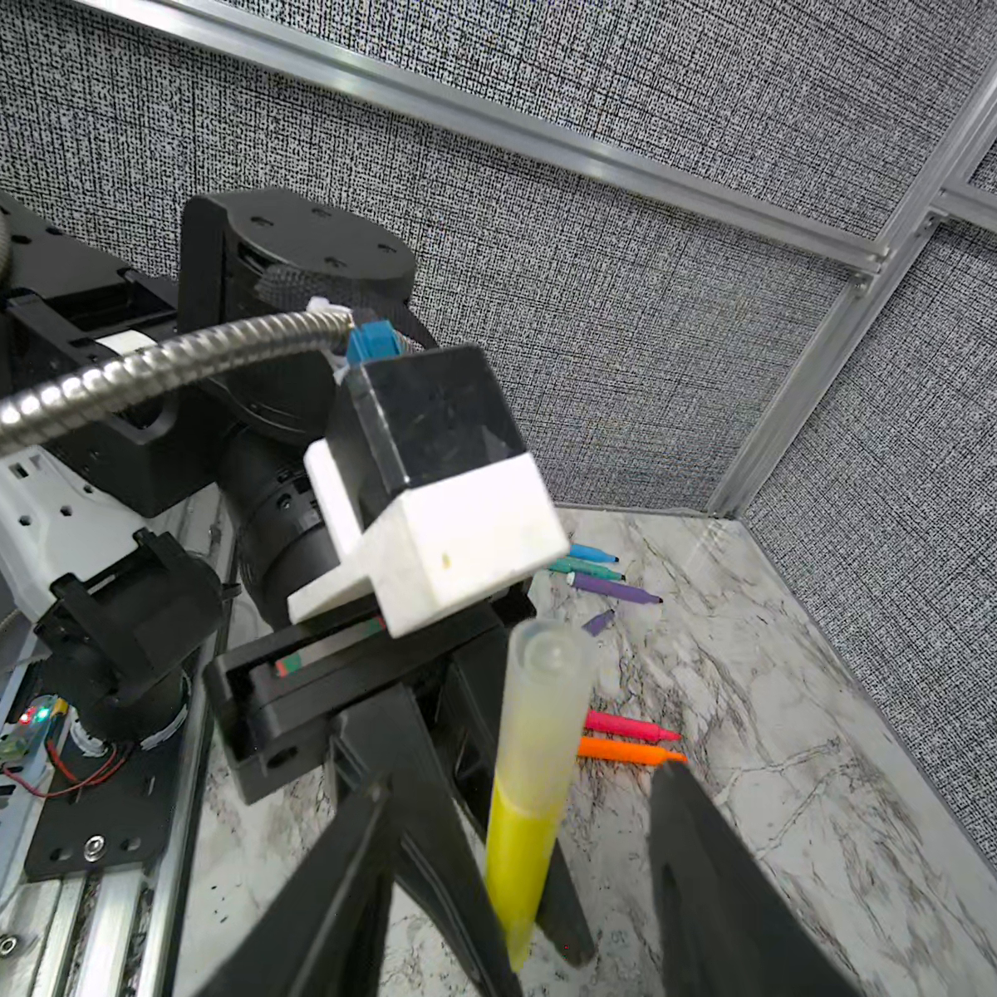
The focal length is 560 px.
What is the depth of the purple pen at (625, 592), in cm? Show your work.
Physical size: about 11.8 cm
Edges: (569, 579), (661, 601)
Size in the image = sqrt((661 - 569)^2 + (601 - 579)^2) = 95 px
Depth = focal length * physical size / size in the image = 560 * 11.8 / 95 = 69.6 cm
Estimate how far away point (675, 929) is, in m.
0.082
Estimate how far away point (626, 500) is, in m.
0.908
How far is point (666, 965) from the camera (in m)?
0.087
